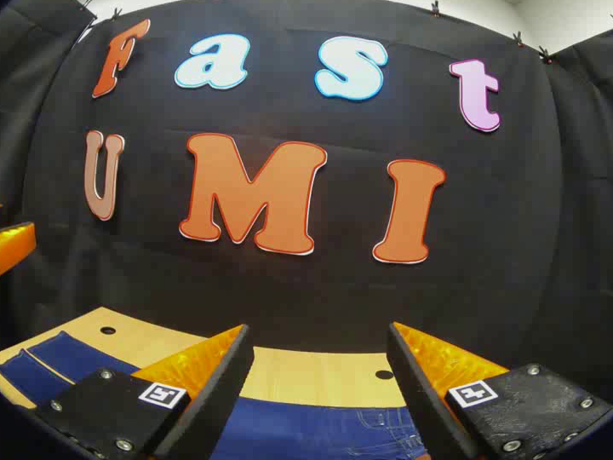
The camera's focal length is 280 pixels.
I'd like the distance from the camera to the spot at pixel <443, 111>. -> 56.9 cm
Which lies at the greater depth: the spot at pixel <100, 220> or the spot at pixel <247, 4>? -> the spot at pixel <100, 220>
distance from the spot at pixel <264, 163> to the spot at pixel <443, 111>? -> 47.5 cm
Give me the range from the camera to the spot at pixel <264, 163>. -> 60.0 cm
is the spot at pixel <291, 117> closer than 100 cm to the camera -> yes
